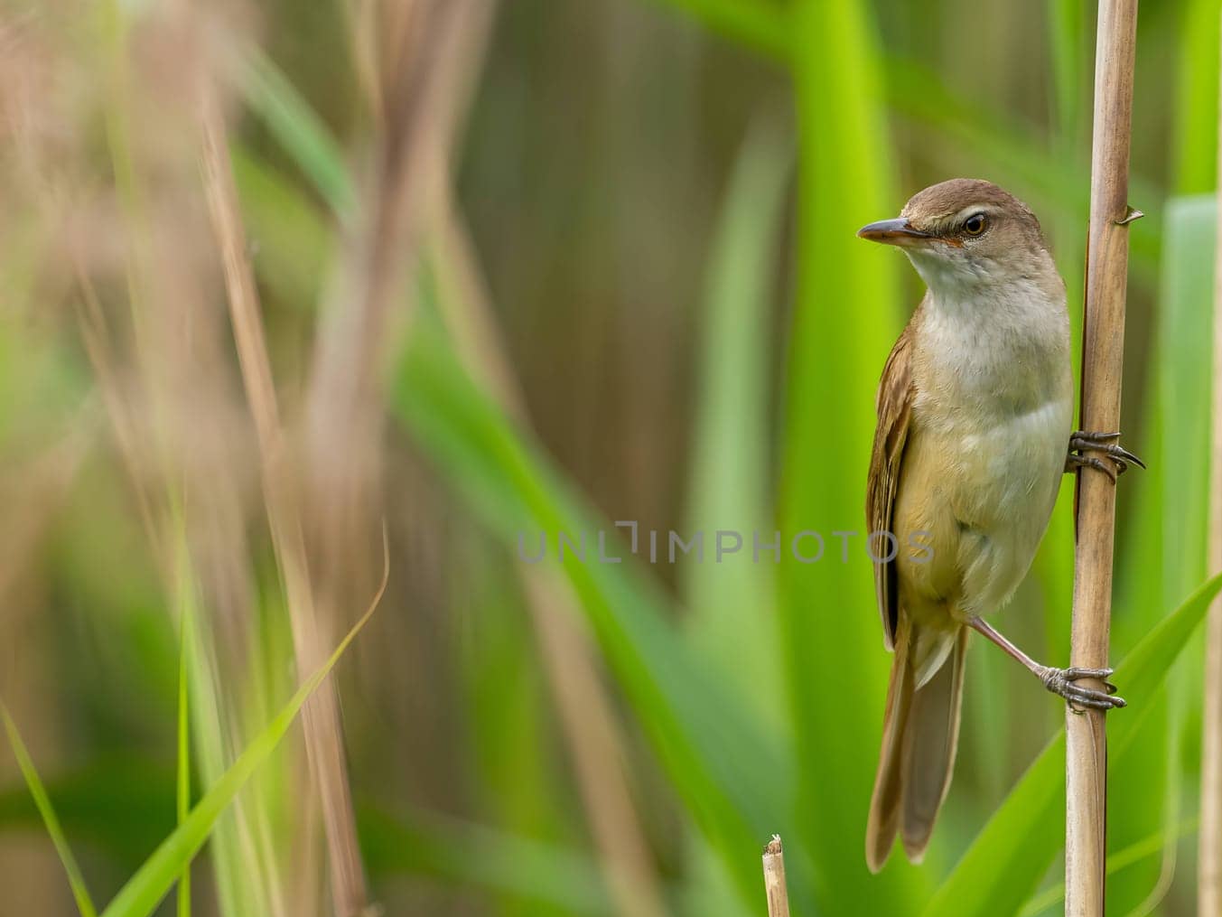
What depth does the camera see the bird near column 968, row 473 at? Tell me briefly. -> Looks like 50.8 cm.
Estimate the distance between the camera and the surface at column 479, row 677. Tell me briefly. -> 69.8 cm or so.
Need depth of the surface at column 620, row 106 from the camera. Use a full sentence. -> The camera is 75.1 cm from the surface at column 620, row 106.
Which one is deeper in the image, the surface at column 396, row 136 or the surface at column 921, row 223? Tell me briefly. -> Farther: the surface at column 921, row 223
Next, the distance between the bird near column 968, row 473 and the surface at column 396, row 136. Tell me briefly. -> My estimate is 17.2 cm.
